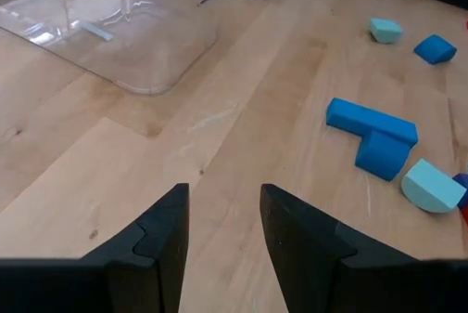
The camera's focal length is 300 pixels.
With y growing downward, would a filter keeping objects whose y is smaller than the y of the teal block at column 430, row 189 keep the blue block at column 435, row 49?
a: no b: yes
b: yes
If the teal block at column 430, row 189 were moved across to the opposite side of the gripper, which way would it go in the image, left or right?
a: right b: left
b: left
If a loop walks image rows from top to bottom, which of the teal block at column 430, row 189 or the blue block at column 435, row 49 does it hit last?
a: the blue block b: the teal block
b: the teal block
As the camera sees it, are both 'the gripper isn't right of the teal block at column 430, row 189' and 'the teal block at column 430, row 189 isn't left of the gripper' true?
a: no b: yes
b: yes
